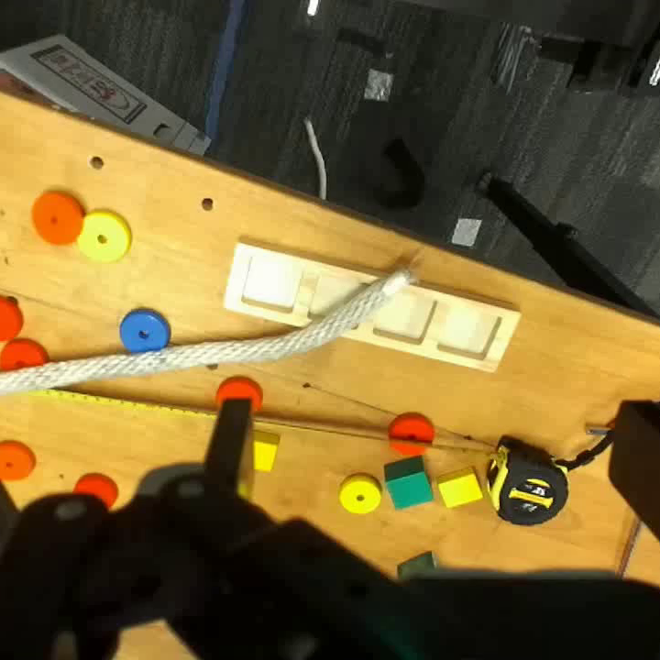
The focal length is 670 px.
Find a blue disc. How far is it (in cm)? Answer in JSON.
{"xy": [146, 333], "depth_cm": 52.0}
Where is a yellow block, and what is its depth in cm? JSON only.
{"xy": [459, 489], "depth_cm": 57.5}
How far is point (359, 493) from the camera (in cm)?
58.1
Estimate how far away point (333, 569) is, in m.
0.088
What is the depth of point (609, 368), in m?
0.531
